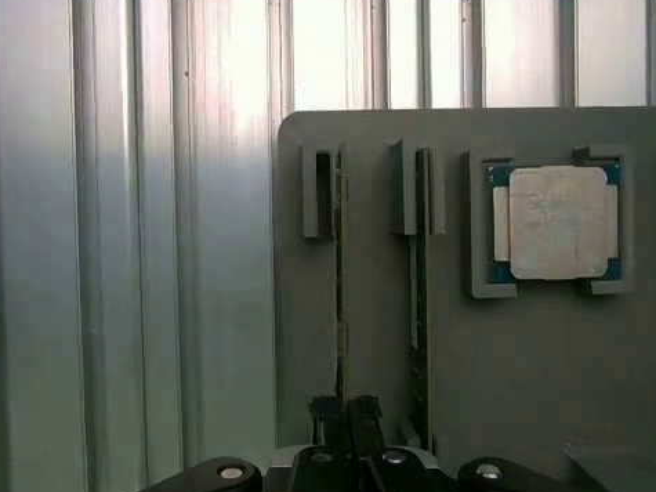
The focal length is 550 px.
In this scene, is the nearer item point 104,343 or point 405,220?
point 405,220

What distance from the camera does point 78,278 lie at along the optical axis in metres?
0.22

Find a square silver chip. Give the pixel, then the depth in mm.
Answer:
[554, 221], 208 mm

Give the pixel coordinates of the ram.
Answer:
(340,307)

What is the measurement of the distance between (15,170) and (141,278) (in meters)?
0.07

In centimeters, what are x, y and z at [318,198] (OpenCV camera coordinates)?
(-0.4, -1.7, 19.9)

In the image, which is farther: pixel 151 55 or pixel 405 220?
pixel 151 55

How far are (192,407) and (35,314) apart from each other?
7.5cm

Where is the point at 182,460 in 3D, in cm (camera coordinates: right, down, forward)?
(-6.0, 8.9, 22.5)

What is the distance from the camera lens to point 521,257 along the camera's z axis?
20.9 cm

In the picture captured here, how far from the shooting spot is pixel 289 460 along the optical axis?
10.8 cm

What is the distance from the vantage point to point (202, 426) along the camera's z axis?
0.23 meters

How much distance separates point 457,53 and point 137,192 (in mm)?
145

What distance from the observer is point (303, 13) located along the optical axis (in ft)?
0.72

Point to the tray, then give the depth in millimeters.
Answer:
(537, 376), 225 millimeters

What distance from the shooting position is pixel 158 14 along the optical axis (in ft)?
0.71

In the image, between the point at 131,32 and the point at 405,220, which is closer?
the point at 405,220

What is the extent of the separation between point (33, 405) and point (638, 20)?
29.9 centimetres

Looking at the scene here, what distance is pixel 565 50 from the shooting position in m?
0.23

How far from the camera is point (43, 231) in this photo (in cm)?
21.7
